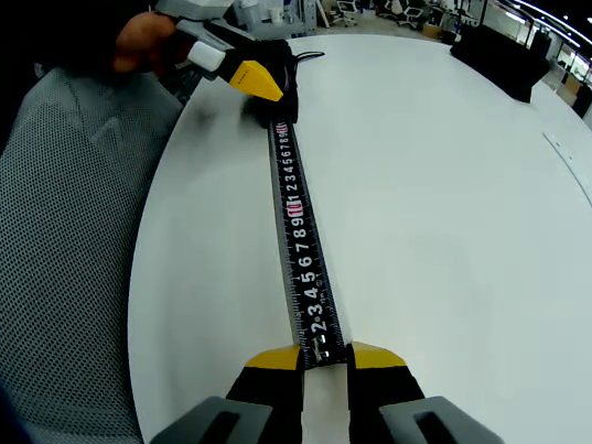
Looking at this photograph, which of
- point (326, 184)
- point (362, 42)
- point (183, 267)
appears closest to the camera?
point (183, 267)

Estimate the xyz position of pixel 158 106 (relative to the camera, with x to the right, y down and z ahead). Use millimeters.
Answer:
(-202, -168, 265)

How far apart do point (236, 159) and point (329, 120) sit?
0.104 meters

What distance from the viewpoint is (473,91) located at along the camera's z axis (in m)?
0.265

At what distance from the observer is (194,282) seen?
6.12 inches

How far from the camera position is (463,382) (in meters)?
0.092

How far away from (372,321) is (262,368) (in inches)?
3.00

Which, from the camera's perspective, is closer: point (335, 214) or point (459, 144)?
point (335, 214)

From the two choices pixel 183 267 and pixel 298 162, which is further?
pixel 298 162

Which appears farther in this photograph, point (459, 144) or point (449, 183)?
point (459, 144)

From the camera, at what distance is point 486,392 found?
8.2cm

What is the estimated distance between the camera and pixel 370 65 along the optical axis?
0.315 meters

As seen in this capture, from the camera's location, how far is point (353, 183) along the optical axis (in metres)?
0.182

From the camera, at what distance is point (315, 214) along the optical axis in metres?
0.171

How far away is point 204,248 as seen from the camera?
0.556 ft

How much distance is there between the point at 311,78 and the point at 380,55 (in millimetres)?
184

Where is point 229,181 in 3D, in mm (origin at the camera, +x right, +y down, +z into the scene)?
(-59, -37, 202)

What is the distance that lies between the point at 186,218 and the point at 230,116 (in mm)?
151

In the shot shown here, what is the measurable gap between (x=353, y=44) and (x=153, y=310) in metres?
0.566

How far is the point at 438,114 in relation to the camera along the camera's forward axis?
227 millimetres

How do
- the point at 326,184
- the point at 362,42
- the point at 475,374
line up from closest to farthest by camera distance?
the point at 475,374, the point at 326,184, the point at 362,42

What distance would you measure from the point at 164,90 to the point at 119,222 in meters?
0.221

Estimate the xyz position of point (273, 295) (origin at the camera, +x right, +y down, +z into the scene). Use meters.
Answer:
(-0.015, 0.047, 0.143)
